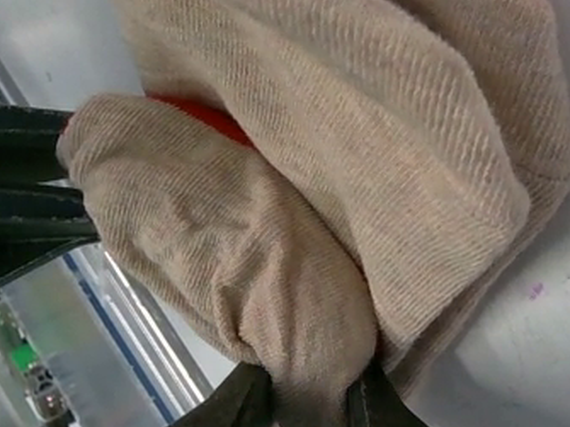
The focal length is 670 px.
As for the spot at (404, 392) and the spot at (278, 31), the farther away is the spot at (404, 392).
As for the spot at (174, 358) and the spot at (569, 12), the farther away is the spot at (174, 358).
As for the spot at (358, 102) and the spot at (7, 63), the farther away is the spot at (7, 63).
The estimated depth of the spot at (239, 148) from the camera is 5.0 inches.
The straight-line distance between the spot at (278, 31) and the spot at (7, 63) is 9.9 inches.
